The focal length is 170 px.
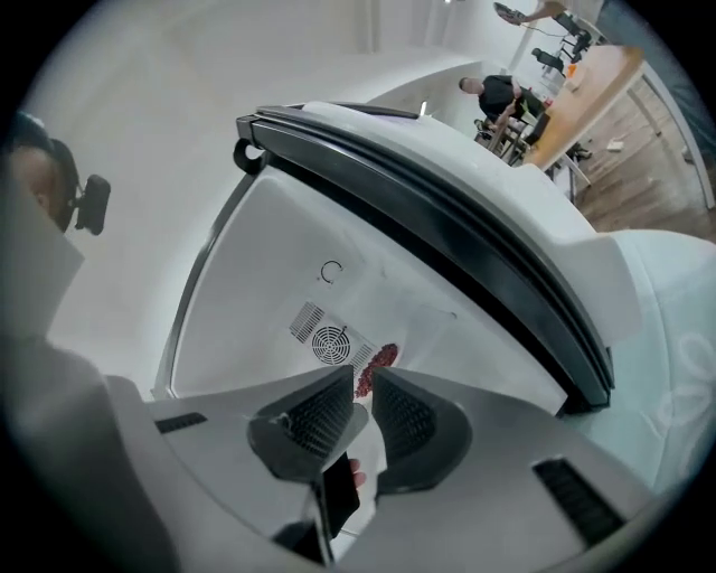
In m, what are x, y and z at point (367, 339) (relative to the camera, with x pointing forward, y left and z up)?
(0.322, -0.014, -0.108)

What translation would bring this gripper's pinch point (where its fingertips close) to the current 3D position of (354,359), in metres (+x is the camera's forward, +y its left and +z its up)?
(0.218, 0.006, -0.098)

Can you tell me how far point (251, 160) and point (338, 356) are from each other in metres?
0.341

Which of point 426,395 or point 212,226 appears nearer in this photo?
point 426,395

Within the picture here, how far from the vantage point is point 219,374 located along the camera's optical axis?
248 millimetres

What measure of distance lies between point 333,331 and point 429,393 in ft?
0.916

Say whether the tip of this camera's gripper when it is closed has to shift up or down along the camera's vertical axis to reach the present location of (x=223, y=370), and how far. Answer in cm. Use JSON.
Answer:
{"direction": "down", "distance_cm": 11.6}

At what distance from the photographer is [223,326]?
8.40 inches

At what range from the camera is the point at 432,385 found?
73 mm

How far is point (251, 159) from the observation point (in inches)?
5.28

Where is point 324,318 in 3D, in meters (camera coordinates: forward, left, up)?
(0.334, 0.072, -0.068)

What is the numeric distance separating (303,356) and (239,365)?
14.5cm

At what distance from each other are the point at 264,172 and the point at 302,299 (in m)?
0.248

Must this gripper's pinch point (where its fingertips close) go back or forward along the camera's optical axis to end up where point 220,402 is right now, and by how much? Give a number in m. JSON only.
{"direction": "back", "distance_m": 0.057}

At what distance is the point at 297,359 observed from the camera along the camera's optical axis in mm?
341

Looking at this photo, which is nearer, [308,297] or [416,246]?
[416,246]

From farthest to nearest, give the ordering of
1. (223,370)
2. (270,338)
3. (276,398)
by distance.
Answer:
(270,338)
(223,370)
(276,398)

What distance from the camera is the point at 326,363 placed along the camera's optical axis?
0.330 m

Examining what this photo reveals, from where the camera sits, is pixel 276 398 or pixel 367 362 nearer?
pixel 276 398

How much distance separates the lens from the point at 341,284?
33.1 cm

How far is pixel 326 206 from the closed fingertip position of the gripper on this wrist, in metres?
0.122

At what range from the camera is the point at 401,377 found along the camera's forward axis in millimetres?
85

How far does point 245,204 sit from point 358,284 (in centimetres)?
22.9

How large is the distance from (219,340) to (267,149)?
27.8 cm

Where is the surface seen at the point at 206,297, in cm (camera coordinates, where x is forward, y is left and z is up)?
(16.4, 18.7, -1.5)

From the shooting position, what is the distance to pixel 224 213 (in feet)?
0.479

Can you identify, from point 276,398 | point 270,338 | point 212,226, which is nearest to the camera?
point 276,398
